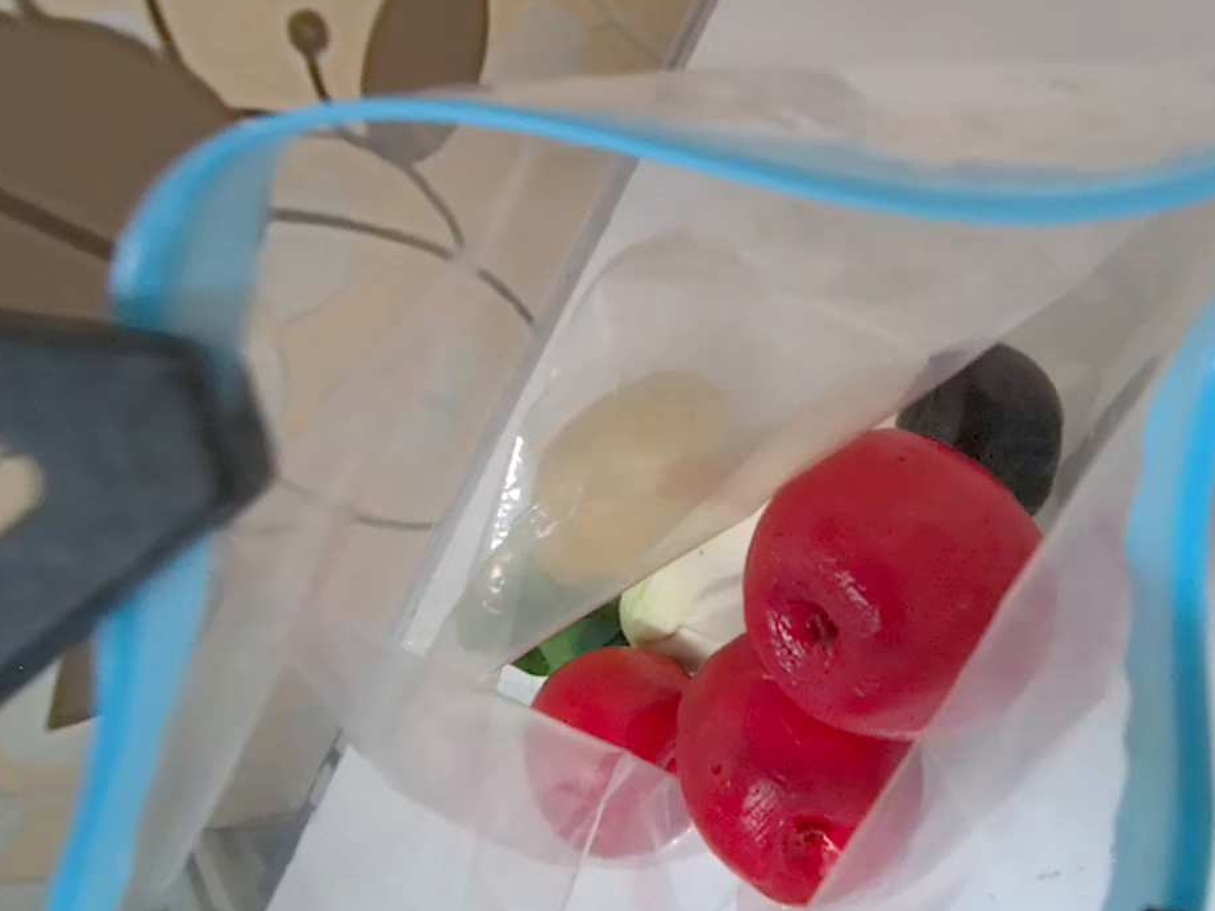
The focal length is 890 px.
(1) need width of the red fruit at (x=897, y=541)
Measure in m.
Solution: 0.050m
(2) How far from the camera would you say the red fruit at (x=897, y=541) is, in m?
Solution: 0.176m
